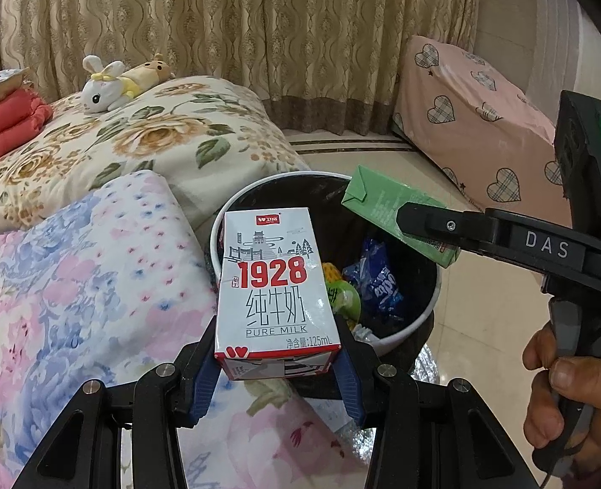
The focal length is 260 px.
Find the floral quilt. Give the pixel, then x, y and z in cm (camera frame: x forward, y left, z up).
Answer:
(55, 294), at (17.5, 24.7, -4.9)

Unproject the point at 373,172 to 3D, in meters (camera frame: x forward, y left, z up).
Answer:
(0.165, -0.049, 0.048)

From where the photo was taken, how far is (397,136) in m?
1.744

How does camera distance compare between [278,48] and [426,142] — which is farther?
[426,142]

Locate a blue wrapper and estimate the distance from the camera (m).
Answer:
(382,281), 0.234 m

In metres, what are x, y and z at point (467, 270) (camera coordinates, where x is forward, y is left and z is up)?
(0.901, -0.681, -0.097)

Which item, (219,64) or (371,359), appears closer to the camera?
(371,359)

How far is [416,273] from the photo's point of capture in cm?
23.1

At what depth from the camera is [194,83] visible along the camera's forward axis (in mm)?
606

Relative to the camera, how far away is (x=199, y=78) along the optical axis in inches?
26.26

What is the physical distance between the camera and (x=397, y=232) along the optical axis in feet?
0.520

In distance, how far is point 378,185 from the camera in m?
0.164

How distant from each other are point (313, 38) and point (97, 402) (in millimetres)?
1678

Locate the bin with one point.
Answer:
(411, 319)

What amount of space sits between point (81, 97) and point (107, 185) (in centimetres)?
51.3

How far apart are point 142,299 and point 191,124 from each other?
35.4 cm

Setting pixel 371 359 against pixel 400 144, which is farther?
pixel 400 144

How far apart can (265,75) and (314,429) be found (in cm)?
158.3

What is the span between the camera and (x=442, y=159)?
4.417 ft

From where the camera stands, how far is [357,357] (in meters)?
0.084
